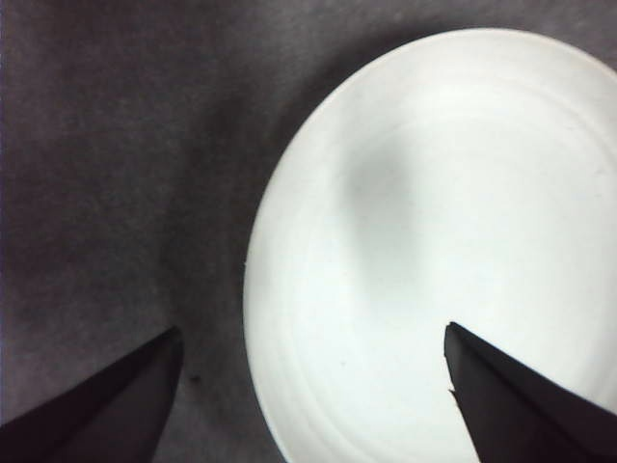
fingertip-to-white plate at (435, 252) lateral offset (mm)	right 50
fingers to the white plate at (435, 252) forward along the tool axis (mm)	69
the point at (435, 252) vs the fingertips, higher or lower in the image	higher
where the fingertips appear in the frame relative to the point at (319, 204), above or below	below
